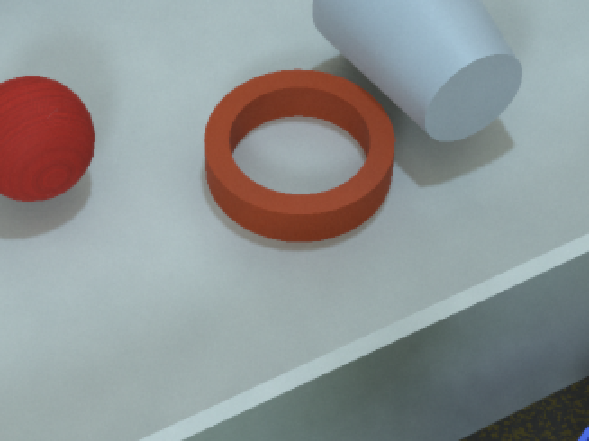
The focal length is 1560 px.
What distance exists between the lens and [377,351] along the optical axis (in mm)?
649

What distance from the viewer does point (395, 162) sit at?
863 mm

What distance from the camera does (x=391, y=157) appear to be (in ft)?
2.736

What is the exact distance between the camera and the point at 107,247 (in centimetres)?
82.5

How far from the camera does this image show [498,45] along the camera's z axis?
82.0 cm

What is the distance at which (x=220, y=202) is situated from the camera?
838 millimetres

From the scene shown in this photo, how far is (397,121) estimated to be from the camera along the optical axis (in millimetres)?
882
